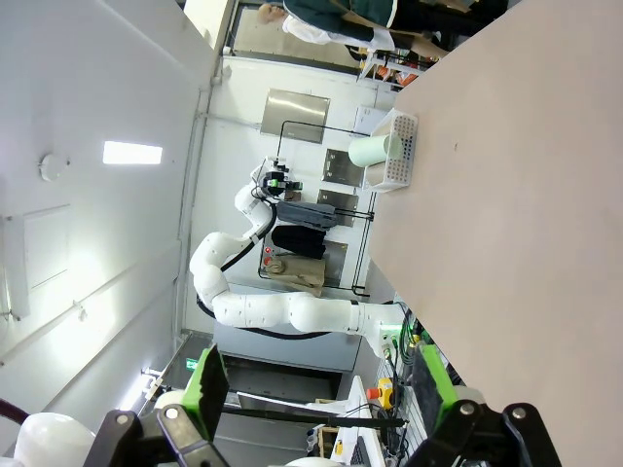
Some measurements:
[request] Tell me which of the surface at (547, 289) and the surface at (186, 299) sits nearer to the lens.
[reply] surface at (547, 289)
[request] From where this photo was taken, how far away is the surface at (7, 202) (m)?
[reply] 1.18
[request] nearer the camera? the surface at (518, 290) or the surface at (423, 30)
[reply] surface at (518, 290)
[request] I'm wondering how far the surface at (186, 299) is from the surface at (177, 102). Answer in m.
[reply] 2.48
